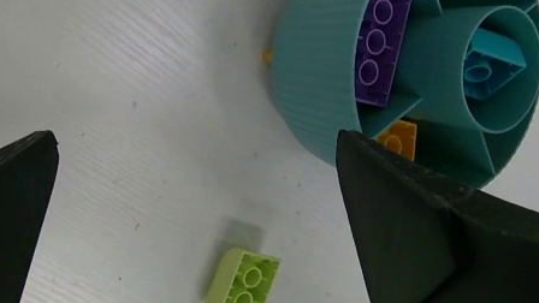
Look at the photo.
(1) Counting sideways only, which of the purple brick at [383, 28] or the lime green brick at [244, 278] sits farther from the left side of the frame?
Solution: The purple brick.
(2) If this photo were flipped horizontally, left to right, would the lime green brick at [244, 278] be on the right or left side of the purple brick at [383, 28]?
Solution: Right.
